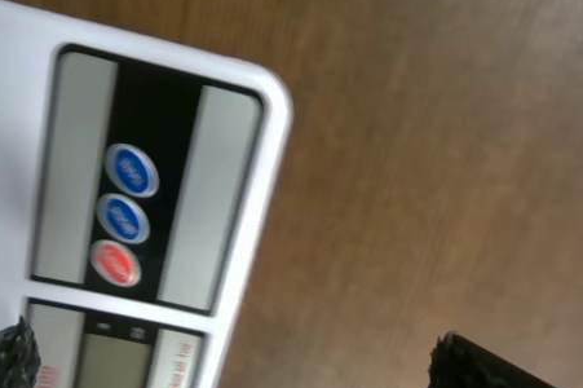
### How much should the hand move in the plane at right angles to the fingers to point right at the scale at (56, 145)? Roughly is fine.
The in-plane displacement between the gripper axis and the scale amounts to 5 centimeters to the left and 4 centimeters up.

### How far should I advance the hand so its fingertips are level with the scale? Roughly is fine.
The forward offset of the scale from the gripper's fingertips along the tool axis is 4 centimeters.

